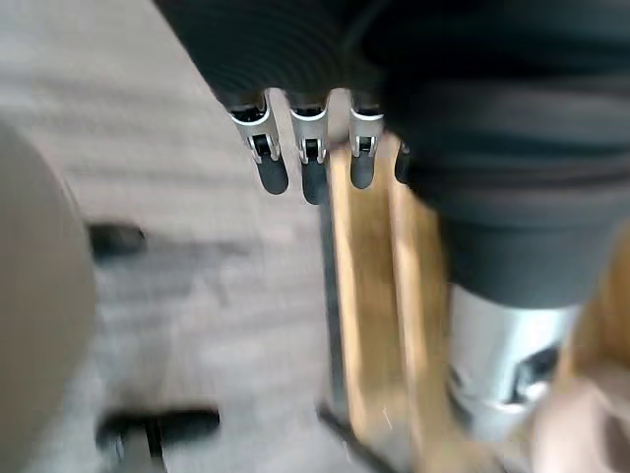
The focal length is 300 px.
The camera is separated from the surface at (282, 399) by 24.6 in.
The camera's distance to the surface at (320, 138) comes out to 5.7 in.
The z-distance from the camera to the surface at (130, 385) is 19.5 in.
Comparing the surface at (158, 438) with the surface at (265, 456), the nearer to the camera is the surface at (158, 438).
In camera coordinates, the surface at (199, 263) has a depth of 22.1 in.
